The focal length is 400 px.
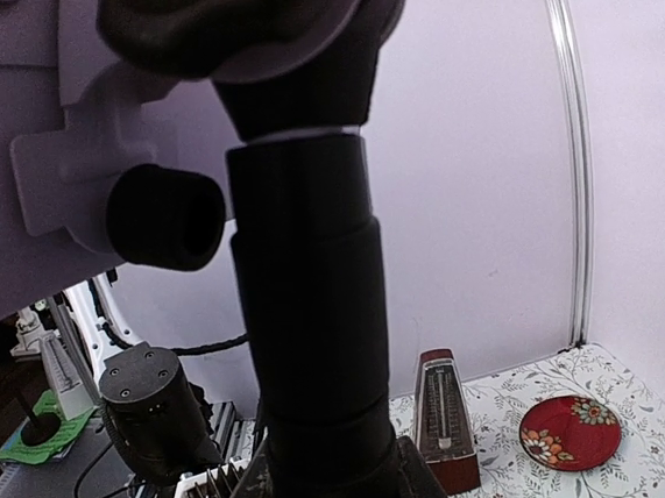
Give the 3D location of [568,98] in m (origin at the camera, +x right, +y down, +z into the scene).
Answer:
(0.419, -0.268, 0.584)

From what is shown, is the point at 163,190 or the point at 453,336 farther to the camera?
the point at 453,336

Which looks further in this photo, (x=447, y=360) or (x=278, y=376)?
(x=447, y=360)

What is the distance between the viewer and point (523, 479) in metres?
0.430

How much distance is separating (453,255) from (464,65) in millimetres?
324

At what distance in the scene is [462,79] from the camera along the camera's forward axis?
0.584 metres

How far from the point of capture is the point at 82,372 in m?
0.699

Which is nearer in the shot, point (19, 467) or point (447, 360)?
point (447, 360)

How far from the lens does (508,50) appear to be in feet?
1.870

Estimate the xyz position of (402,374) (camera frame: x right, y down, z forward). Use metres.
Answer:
(0.132, 0.237, 0.719)

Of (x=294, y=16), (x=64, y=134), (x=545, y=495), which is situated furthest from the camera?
(x=545, y=495)

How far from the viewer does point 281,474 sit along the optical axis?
65 millimetres

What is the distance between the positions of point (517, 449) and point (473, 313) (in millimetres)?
278

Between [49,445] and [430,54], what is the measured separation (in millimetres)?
1050

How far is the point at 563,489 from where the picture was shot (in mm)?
392

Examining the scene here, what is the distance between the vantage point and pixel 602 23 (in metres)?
0.457

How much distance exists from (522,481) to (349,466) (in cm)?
52.4

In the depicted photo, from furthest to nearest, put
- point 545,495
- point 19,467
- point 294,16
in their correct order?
point 19,467 > point 545,495 > point 294,16

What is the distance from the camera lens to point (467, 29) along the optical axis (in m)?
0.560

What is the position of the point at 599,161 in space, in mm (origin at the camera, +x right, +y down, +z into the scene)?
(468, -155, 577)

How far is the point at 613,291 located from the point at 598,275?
5.3 centimetres

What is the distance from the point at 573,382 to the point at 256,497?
2.298ft

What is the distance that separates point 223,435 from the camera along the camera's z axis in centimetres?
65.5
